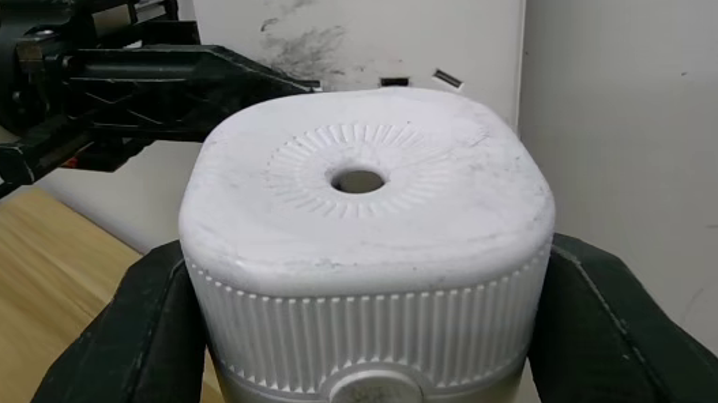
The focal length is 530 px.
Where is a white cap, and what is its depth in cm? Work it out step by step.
Pixel: (371, 316)
Endpoints: (195, 286), (547, 261)
Apparent span = √((547 − 195)² + (286 − 261)²) = 353 px
Actual span ≈ 5.0 cm
Depth = focal length × actual span / apparent span = 530 × 5.0 / 353 = 7.5 cm
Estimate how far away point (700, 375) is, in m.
0.060
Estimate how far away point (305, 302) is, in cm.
6.8
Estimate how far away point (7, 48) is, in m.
0.166
